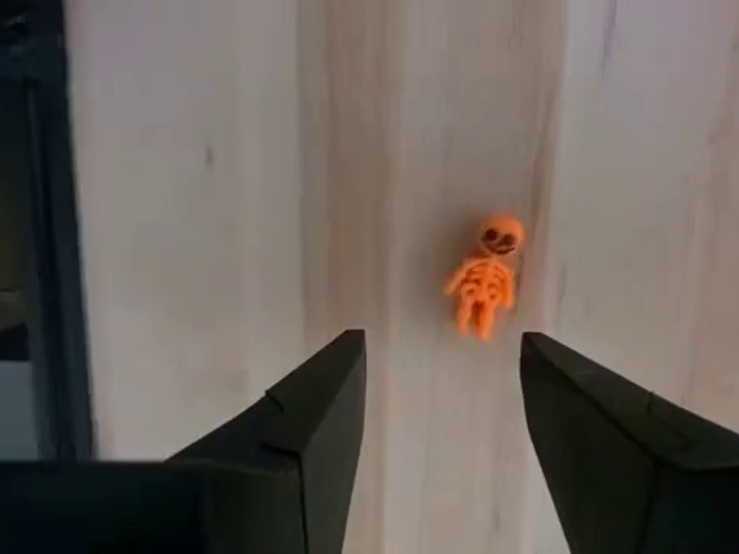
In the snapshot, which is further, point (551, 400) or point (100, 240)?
point (100, 240)

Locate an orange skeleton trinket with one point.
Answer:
(485, 279)

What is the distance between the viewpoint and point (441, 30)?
5.24 inches

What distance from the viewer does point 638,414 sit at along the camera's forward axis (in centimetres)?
6.7

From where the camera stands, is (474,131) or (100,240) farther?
(100,240)

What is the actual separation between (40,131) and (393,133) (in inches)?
4.01

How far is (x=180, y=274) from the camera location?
15.7cm

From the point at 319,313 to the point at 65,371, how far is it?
0.086 metres

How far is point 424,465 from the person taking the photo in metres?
0.156

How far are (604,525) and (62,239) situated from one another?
0.161 metres

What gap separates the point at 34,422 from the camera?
171mm

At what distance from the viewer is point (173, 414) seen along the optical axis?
167mm

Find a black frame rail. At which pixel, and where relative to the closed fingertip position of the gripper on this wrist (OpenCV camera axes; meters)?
[48, 233], offset (-0.115, -0.031, 0.049)

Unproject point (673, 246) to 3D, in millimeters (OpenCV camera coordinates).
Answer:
(85, -8, 133)

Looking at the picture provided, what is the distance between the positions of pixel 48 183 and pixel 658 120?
0.572 feet

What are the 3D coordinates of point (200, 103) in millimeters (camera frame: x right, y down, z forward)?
(-48, -50, 147)

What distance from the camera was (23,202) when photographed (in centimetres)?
15.5

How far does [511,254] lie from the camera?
0.452 feet

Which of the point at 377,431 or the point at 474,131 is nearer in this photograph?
the point at 474,131
